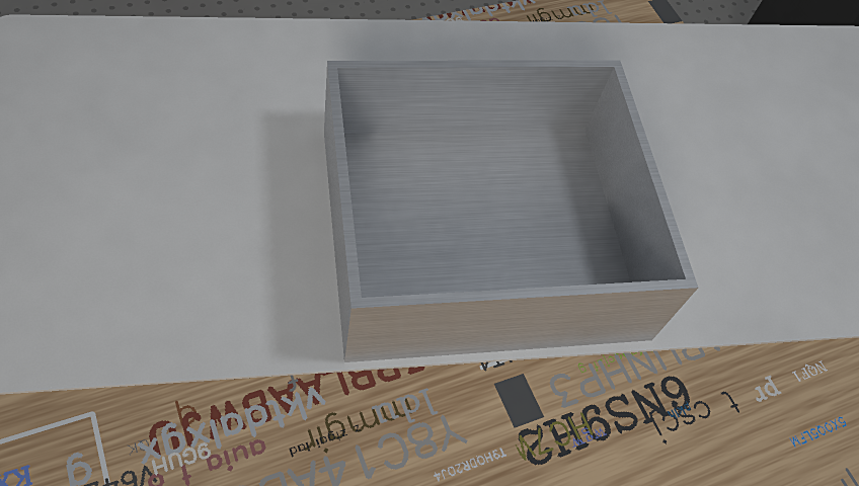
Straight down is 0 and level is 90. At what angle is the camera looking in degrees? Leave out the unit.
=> 33
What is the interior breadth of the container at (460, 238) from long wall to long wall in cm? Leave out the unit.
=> 13.5
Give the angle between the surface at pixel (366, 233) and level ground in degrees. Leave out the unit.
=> 0
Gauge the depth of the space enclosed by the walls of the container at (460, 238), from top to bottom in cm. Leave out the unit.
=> 5.4
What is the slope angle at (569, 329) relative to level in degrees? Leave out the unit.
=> 90
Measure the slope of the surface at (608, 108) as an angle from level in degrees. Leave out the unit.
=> 90
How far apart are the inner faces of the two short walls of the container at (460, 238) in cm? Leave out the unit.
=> 15.3
